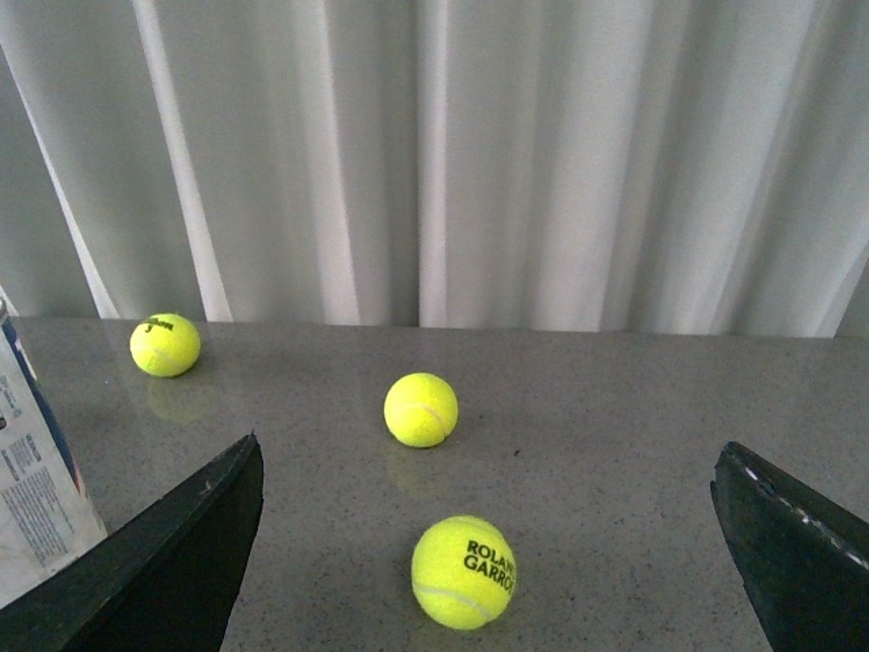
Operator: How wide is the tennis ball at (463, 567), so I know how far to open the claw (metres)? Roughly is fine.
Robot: 0.06 m
